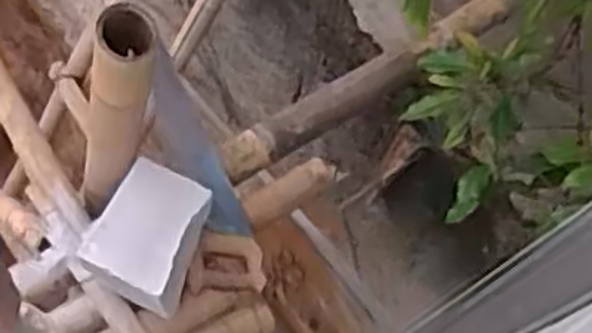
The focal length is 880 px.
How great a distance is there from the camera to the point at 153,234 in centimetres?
136.6

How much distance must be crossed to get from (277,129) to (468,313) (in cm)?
45.5

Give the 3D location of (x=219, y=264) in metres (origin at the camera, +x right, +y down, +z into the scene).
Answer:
(-0.127, 0.162, 1.455)

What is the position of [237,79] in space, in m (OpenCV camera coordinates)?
(-0.189, -0.272, 2.808)

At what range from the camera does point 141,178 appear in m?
1.40

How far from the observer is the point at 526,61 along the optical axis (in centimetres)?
135.9

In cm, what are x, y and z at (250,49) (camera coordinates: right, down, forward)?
(-14.0, -34.3, 266.6)

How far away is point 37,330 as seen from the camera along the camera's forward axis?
117.6cm

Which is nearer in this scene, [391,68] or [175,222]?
[175,222]

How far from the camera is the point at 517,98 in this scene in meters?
1.39

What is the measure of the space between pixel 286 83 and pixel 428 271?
702mm

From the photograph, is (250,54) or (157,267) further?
(250,54)

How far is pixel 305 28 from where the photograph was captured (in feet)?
7.55

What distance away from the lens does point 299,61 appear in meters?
2.36

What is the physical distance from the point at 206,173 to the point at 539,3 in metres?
0.60

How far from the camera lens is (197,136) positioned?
1.56m

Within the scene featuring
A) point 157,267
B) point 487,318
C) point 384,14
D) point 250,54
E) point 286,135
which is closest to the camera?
point 157,267

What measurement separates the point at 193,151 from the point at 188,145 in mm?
13

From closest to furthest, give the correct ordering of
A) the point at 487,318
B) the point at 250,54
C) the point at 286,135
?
the point at 487,318 → the point at 286,135 → the point at 250,54

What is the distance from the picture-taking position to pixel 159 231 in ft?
4.48

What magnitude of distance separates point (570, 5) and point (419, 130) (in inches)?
19.36

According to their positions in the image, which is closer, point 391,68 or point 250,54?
point 391,68

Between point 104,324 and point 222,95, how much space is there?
1.57m
